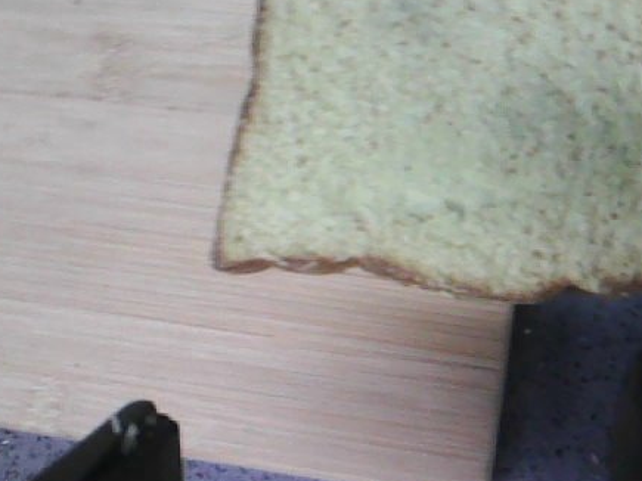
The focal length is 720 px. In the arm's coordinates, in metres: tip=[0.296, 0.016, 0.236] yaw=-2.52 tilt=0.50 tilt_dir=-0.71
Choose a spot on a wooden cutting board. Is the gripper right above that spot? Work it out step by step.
Wooden cutting board: at (80, 42)
Going straight down, the gripper lands at: (439, 398)
Error right in the picture ≈ -0.116 m
Error up in the picture ≈ 0.120 m
Picture right, in the arm's axes = (cos(yaw), sin(yaw)) = (cos(-2.52), sin(-2.52)) = (-0.813, -0.582)
Picture up, in the arm's axes = (-sin(yaw), cos(yaw)) = (0.582, -0.813)
Move = error right × picture right + error up × picture up = -0.116 × (-0.813, -0.582) + 0.120 × (0.582, -0.813) = (0.164, -0.030) m
New position = tip + move = (0.296, 0.016) + (0.164, -0.030) = (0.460, -0.014) m
Length of the move = √(0.164² + (-0.030)²) = 0.167 m
Lined up (within 0.02 m)? 0.167 ≥ 0.02, so no
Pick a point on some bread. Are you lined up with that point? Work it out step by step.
Bread: at (490, 111)
Going straight down, the gripper lands at: (439, 398)
Error right in the picture ≈ 0.019 m
Error up in the picture ≈ 0.083 m
Picture right, in the arm's axes = (cos(yaw), sin(yaw)) = (cos(-2.52), sin(-2.52)) = (-0.813, -0.582)
Picture up, in the arm's axes = (-sin(yaw), cos(yaw)) = (0.582, -0.813)
Move = error right × picture right + error up × picture up = 0.019 × (-0.813, -0.582) + 0.083 × (0.582, -0.813) = (0.033, -0.079) m
New position = tip + move = (0.296, 0.016) + (0.033, -0.079) = (0.329, -0.063) m
Length of the move = √(0.033² + (-0.079)²) = 0.086 m
Lined up (within 0.02 m)? 0.086 ≥ 0.02, so no
